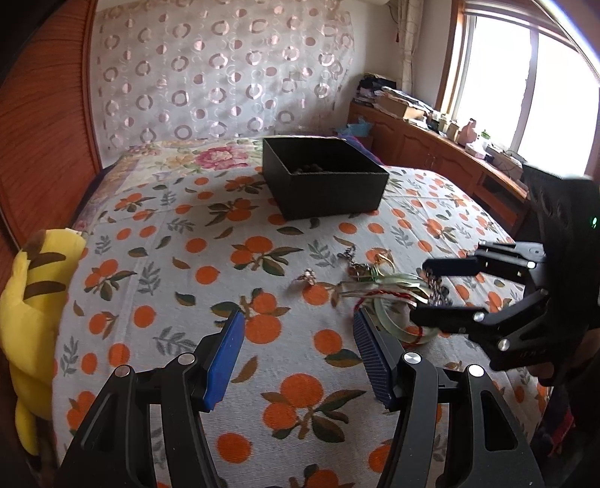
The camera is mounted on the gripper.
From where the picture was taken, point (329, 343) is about 15.9 centimetres away.
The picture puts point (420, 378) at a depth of 6.2 centimetres.
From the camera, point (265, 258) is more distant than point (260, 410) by 9.2 centimetres.
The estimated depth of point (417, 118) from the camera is 145.1 centimetres.
